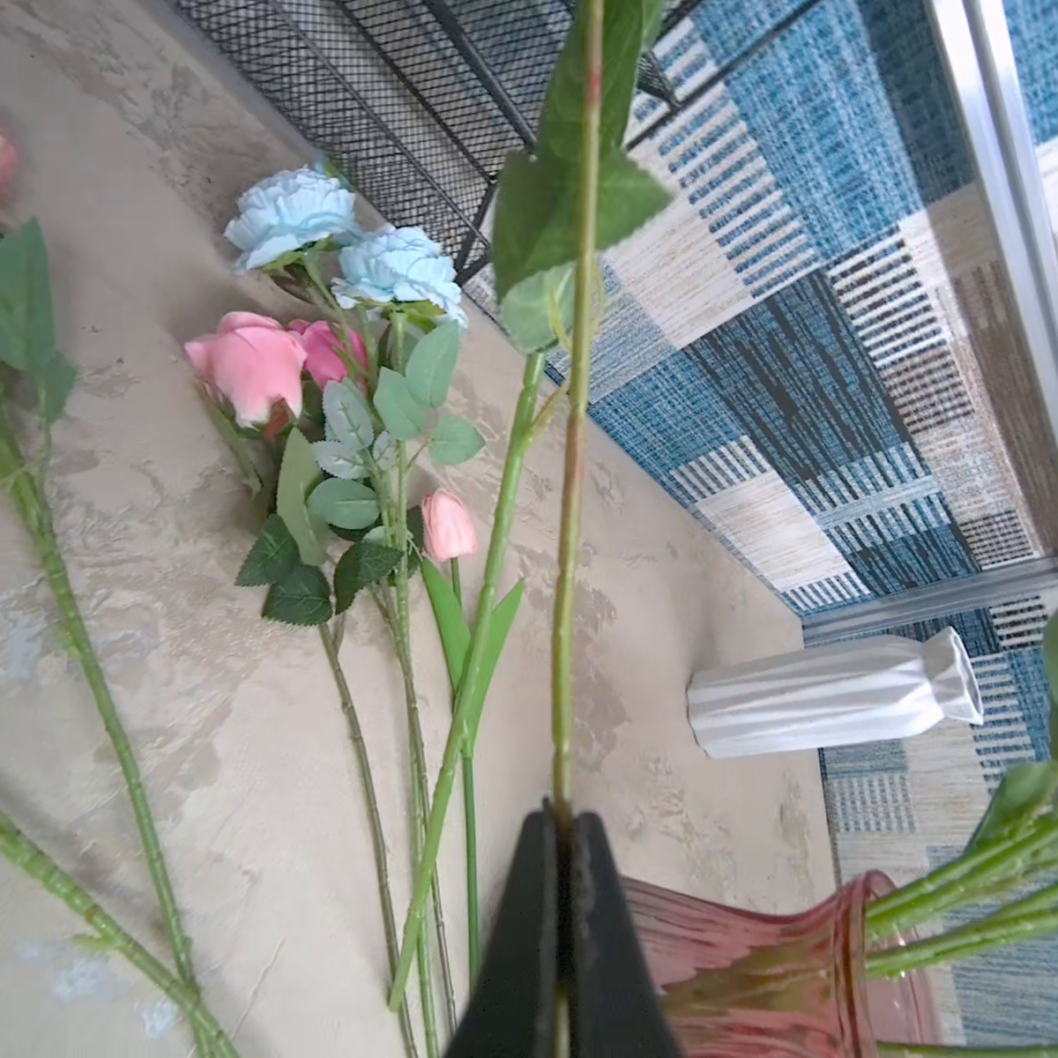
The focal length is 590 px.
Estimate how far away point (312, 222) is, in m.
0.33
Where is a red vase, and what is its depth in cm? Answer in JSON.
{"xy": [765, 986], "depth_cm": 26.1}
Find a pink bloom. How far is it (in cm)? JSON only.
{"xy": [248, 358], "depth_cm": 29.6}
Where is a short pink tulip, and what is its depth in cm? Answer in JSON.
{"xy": [448, 523], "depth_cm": 38.1}
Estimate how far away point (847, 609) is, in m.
0.91
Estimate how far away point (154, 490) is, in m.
0.28
